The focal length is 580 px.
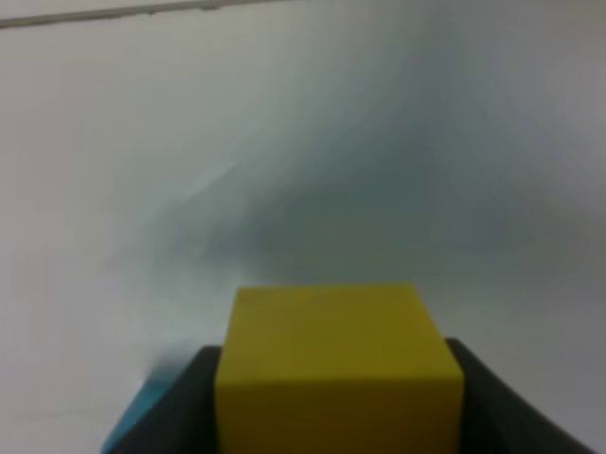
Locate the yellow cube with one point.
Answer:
(339,364)

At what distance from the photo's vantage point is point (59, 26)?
17.9 centimetres

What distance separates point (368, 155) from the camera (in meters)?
0.179

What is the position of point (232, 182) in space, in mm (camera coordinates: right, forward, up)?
(-23, 183, 15)

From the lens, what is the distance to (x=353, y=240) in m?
0.183

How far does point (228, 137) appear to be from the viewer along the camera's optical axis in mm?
181

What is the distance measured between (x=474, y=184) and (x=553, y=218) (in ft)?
0.086

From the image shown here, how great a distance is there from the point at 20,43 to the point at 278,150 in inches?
3.37

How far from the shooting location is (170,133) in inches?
7.14

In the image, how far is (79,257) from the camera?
18.7 centimetres

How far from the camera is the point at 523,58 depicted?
0.568 ft

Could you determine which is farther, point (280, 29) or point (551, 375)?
point (280, 29)

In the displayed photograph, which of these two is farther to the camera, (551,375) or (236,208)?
(236,208)

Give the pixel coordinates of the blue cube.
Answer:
[142,411]

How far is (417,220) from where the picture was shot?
0.181 metres

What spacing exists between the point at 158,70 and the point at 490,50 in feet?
0.330

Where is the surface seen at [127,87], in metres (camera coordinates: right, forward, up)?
(-0.055, 0.180, 0.044)

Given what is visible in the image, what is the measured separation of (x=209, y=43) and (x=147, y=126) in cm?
3.2
